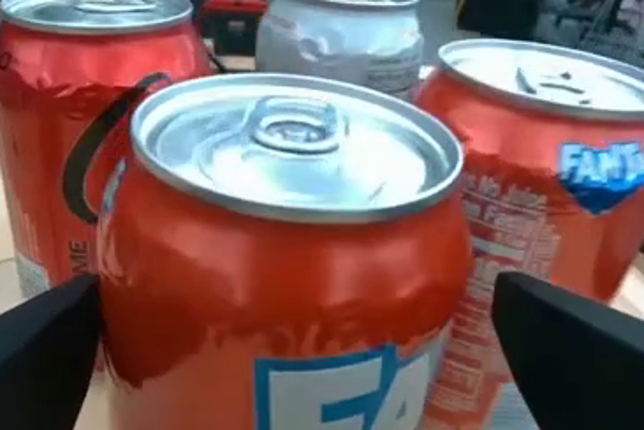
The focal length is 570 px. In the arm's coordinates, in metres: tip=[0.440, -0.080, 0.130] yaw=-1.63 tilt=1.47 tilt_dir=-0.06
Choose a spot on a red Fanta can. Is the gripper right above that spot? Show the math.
Red Fanta can: pixel (291, 281)
Spot straight below the gripper: (310, 292)
Offset right in the picture ≈ -0.005 m
Offset up in the picture ≈ -0.014 m
Picture right, in the arm's axes = (cos(yaw), sin(yaw)) = (cos(-1.63), sin(-1.63)) = (-0.059, -0.998)
Picture up, in the arm's axes = (-sin(yaw), cos(yaw)) = (0.998, -0.059)
Move = offset right × picture right + offset up × picture up = -0.005 × (-0.059, -0.998) + (-0.014) × (0.998, -0.059) = (-0.014, 0.006) m
Target = tip + move = (0.440, -0.080) + (-0.014, 0.006) = (0.426, -0.074) m
Distance to move = √((-0.014)² + 0.006²) = 0.015 m
Lined up (within 0.02 m)? 0.015 < 0.02, so yes
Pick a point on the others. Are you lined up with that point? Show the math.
Others: pixel (88, 140)
Spot straight below the gripper: (310, 292)
Offset right in the picture ≈ -0.056 m
Offset up in the picture ≈ 0.055 m
Picture right, in the arm's axes = (cos(yaw), sin(yaw)) = (cos(-1.63), sin(-1.63)) = (-0.059, -0.998)
Picture up, in the arm's axes = (-sin(yaw), cos(yaw)) = (0.998, -0.059)
Move = offset right × picture right + offset up × picture up = -0.056 × (-0.059, -0.998) + 0.055 × (0.998, -0.059) = (0.058, 0.053) m
Target = tip + move = (0.440, -0.080) + (0.058, 0.053) = (0.498, -0.027) m
Distance to move = √(0.058² + 0.053²) = 0.079 m
Lined up (within 0.02 m)? 0.079 ≥ 0.02, so no
